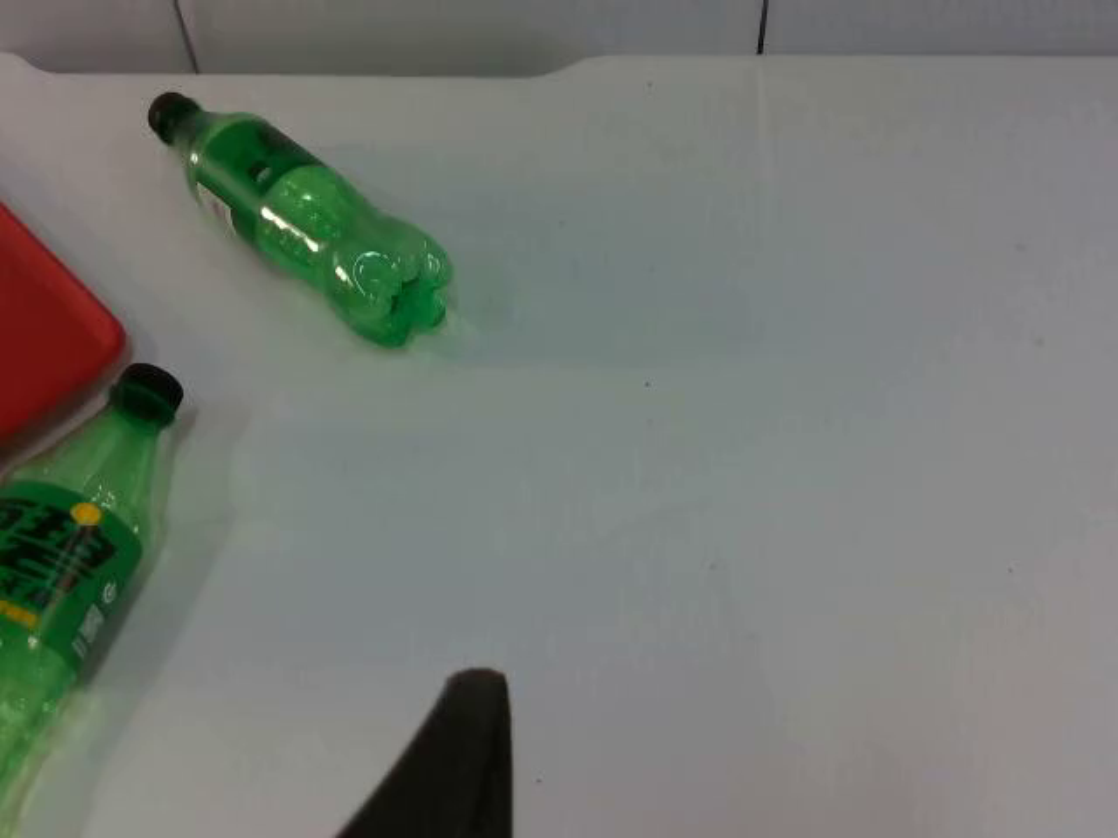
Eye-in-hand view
Operator: Let me know whether the back bottle at (299, 217) exceeds 3 cm in width. (yes/no)
Robot: yes
Operator: From the camera, how far is the back bottle at (299, 217)? Answer in a sentence.
Robot: The depth is 54.2 cm.
